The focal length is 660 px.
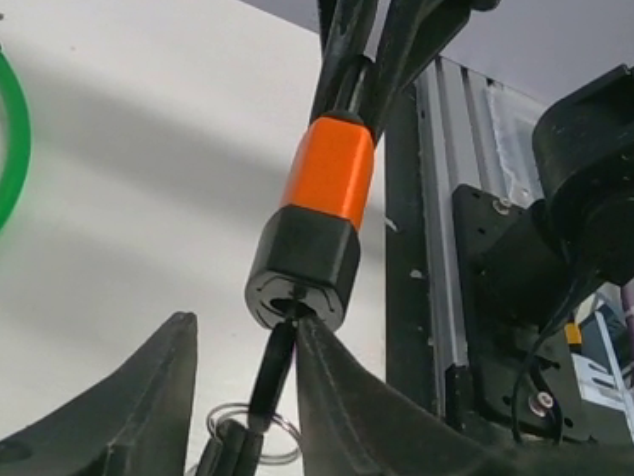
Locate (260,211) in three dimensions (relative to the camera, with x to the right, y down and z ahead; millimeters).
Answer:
(-35, -16, 407)

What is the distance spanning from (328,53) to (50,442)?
125 mm

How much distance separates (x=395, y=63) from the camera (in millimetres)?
171

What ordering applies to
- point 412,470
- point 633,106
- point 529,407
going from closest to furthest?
point 412,470 → point 633,106 → point 529,407

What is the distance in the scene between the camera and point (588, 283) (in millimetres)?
390

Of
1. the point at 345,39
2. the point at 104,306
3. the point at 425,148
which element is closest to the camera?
the point at 345,39

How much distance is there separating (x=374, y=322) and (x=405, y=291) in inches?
2.46

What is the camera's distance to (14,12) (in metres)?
0.438

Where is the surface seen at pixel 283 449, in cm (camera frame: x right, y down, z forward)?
(-1.6, 9.8, 30.5)

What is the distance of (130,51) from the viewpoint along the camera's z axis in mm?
463

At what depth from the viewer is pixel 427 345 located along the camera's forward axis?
0.418 m

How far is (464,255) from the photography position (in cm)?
45.2

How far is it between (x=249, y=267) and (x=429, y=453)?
30.1 cm

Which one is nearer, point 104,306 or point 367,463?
point 367,463

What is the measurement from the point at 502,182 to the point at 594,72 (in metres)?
0.212

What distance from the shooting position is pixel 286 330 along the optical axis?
14.6 cm

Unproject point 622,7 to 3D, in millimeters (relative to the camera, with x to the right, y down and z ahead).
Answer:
(281, -213, 633)

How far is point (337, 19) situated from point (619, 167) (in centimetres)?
22.6

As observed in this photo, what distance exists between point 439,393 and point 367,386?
30.5 centimetres

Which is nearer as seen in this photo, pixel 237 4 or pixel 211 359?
pixel 211 359

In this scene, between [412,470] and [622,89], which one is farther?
[622,89]

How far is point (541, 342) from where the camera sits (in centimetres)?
41.4

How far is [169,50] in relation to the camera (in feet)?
1.592
